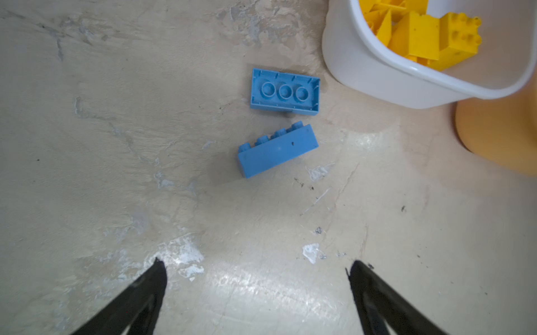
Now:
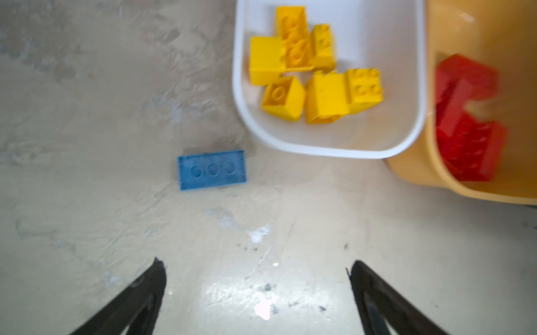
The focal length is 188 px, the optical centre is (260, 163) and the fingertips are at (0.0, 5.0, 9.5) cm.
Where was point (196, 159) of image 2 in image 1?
[271, 76]
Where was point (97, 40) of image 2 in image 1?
out of view
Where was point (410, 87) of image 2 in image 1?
[519, 37]
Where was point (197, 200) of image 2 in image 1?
[261, 123]
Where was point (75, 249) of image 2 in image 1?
[132, 143]
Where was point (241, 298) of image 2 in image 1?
[290, 234]
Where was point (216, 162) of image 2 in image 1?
[290, 85]
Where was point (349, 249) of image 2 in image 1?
[406, 212]
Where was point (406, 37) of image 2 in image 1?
out of view
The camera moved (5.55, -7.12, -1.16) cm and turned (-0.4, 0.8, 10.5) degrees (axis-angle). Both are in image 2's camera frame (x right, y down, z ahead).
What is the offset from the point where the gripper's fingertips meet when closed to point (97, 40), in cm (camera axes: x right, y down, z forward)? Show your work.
In image 1: out of view, so can't triangulate
Estimated depth ~ 18.8 cm
Right of the camera ~ -16.4 cm
Down from the camera ~ -11.6 cm
From the fingertips = (right, down, depth) - fingertips = (-16.4, -11.6, 18.8) - (0.0, 5.0, 9.5) = (-16.4, -16.6, 9.3) cm
If I closed now, would that point be between the fingertips? no
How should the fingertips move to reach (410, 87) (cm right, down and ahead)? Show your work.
In image 1: (519, 37)
Lens distortion: small
Without the rotation = (519, 37) rotated by (0.4, -0.8, -10.5) degrees = (486, -7)
Disparity in y = -7 - 87 = -94 px
Pixels from centre = -7 - 163 = -170 px
Depth = (focal length * move down - pixels from centre * move ahead) / disparity = (188 * (-7.12) - (-170) * (-1.16)) / (-94) = (-1338.56 - 197.2) / (-94) = -1535.76 / (-94) = 16.3 cm
Right of the camera ~ 13.1 cm
Down from the camera ~ -6.2 cm
From the fingertips = (right, down, depth) - fingertips = (13.1, -6.2, 16.3) - (0.0, 5.0, 9.5) = (13.1, -11.2, 6.8) cm
If I closed now, would that point be between the fingertips? no
